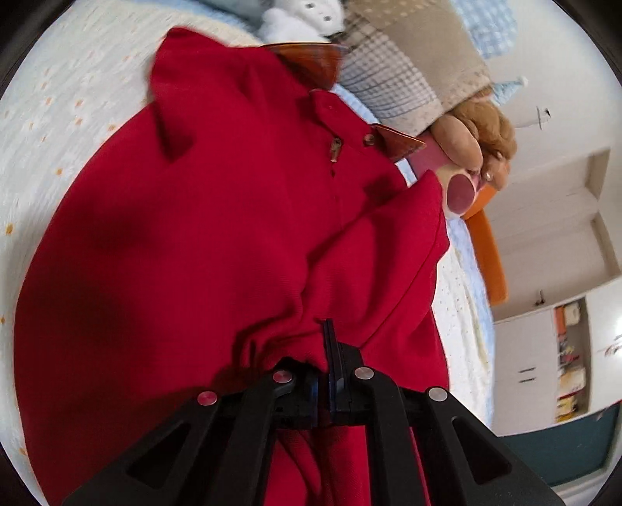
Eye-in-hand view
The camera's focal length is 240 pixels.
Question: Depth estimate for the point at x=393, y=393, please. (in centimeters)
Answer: 6.5cm.

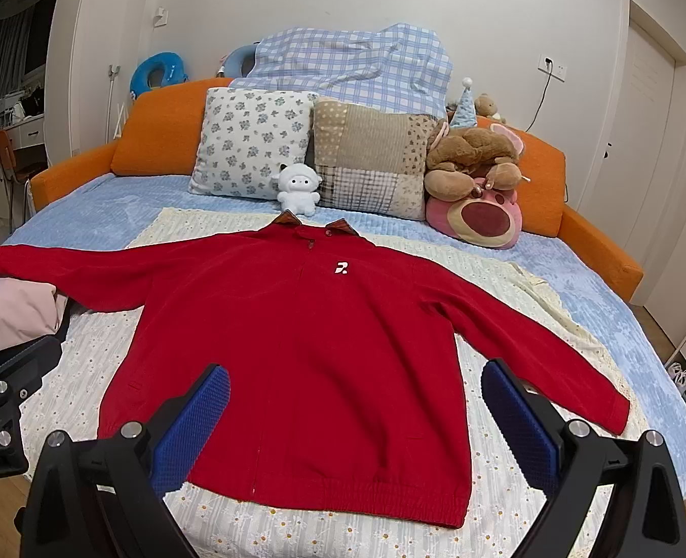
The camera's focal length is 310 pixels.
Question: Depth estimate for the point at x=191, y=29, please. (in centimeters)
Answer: 104.9cm.

